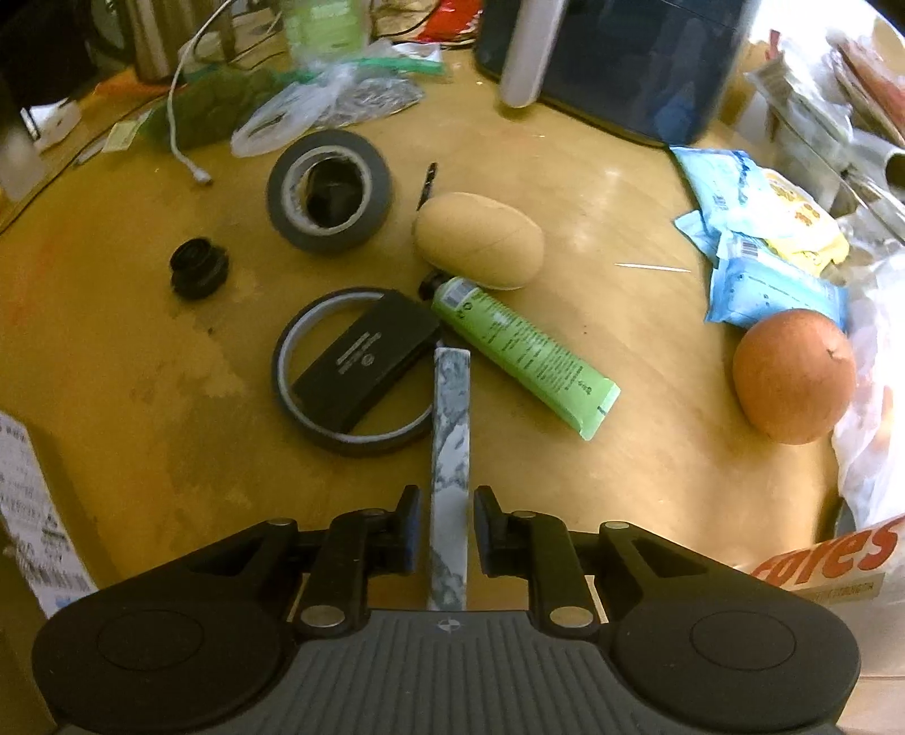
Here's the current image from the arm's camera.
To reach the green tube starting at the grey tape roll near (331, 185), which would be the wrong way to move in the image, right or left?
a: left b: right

a

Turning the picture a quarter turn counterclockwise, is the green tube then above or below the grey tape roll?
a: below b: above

b

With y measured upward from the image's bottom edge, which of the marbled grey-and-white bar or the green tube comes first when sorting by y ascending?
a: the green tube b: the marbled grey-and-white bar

b

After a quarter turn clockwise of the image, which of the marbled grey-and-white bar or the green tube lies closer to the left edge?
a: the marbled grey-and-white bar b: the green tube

a

